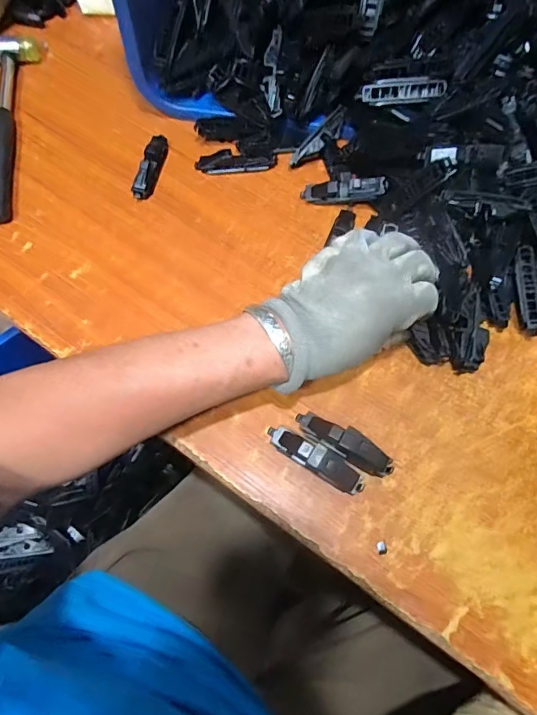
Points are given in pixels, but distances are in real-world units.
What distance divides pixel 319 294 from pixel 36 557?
613mm

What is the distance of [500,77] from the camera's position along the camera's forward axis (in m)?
0.429

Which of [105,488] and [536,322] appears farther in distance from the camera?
[105,488]

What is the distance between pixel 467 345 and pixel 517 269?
89mm

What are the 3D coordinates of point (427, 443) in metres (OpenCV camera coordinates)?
(0.129, 0.070, 0.369)

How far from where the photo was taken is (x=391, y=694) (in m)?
0.427

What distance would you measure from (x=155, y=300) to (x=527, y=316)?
32.9 centimetres

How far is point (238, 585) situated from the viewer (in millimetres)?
435

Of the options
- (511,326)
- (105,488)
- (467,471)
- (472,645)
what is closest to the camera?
(472,645)

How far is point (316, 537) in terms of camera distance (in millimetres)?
341

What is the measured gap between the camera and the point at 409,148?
0.431 meters

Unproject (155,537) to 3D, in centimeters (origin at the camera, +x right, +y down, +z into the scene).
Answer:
(-10.9, 17.3, 43.7)

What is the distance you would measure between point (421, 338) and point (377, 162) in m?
0.191

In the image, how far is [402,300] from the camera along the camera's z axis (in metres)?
0.320

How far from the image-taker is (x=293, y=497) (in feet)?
1.154

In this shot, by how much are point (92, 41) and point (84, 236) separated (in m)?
0.279

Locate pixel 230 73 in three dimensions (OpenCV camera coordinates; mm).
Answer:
(-39, -288, 459)

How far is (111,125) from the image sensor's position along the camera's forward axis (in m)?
0.491

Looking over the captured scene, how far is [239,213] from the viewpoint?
45.1cm

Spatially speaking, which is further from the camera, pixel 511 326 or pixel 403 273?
pixel 511 326

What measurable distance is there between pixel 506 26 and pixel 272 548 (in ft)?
1.748

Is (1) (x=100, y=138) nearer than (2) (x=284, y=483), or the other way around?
(2) (x=284, y=483)

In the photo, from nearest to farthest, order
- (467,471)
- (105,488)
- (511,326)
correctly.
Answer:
1. (467,471)
2. (511,326)
3. (105,488)
